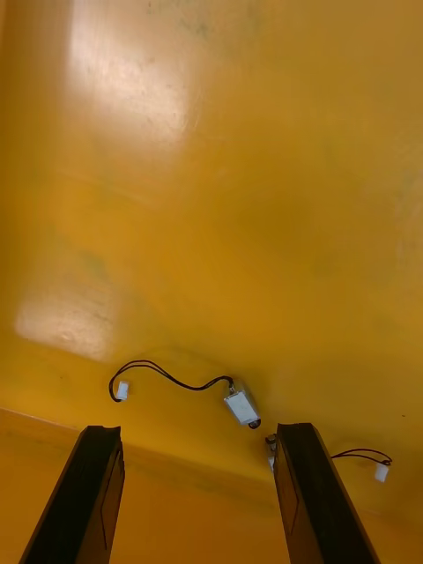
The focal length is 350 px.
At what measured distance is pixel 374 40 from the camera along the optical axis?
12.3 cm

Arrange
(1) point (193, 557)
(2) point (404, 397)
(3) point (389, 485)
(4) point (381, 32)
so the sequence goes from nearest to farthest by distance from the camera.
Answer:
(4) point (381, 32) < (1) point (193, 557) < (2) point (404, 397) < (3) point (389, 485)

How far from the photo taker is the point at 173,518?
17.0 cm

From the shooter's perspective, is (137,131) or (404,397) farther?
(404,397)

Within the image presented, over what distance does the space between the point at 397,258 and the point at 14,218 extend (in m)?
0.168

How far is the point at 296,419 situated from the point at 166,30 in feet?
0.614

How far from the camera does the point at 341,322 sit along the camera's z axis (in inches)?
6.44

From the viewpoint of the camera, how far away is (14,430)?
18.0 centimetres

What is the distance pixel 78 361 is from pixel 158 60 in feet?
0.459

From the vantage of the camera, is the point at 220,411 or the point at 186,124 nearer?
the point at 186,124

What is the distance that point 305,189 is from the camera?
0.466 ft

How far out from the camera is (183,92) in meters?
0.130

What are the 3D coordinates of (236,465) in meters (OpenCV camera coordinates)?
(0.019, 0.110, 0.197)

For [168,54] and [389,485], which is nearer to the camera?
[168,54]

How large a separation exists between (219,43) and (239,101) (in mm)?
21

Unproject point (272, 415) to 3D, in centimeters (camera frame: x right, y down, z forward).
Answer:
(3.7, 7.6, 18.4)

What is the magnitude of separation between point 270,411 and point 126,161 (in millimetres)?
142

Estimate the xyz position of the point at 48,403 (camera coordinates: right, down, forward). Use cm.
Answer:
(-8.3, 6.9, 18.4)

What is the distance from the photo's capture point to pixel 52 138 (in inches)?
5.37

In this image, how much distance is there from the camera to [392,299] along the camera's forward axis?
15.9 centimetres

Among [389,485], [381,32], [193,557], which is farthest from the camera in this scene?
[389,485]

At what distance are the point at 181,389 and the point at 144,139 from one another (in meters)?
0.121

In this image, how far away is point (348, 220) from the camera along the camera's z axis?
146 mm
